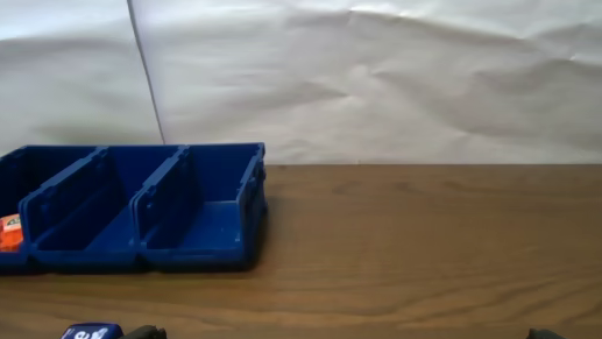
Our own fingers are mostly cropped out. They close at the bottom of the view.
the blue pack at (86, 337) horizontal side vs hand:
left
the blue pack at (86, 337) z distance from camera:
279 mm
vertical error from the gripper axis to the blue pack at (86, 337), wrist view:
down by 139 mm
